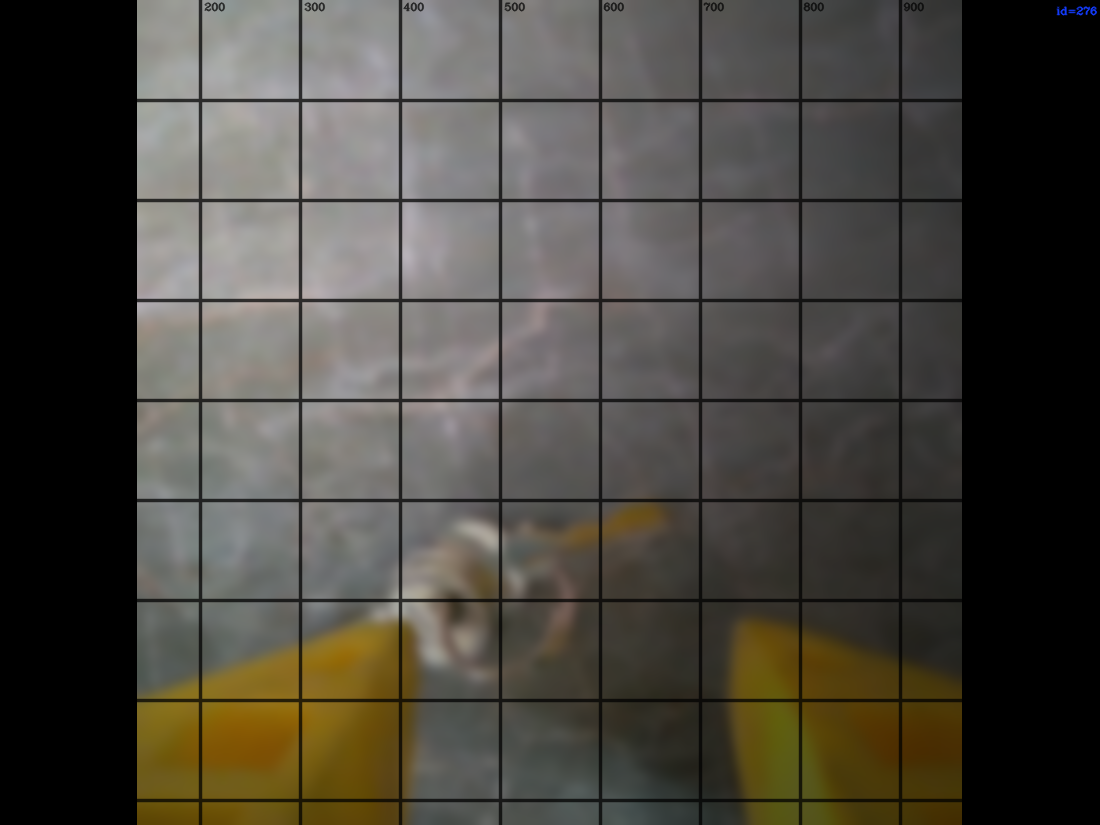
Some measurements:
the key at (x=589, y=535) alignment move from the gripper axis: 0.2 centimeters right; 0.1 centimeters up.
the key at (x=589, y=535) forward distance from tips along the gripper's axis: 2.3 centimeters.
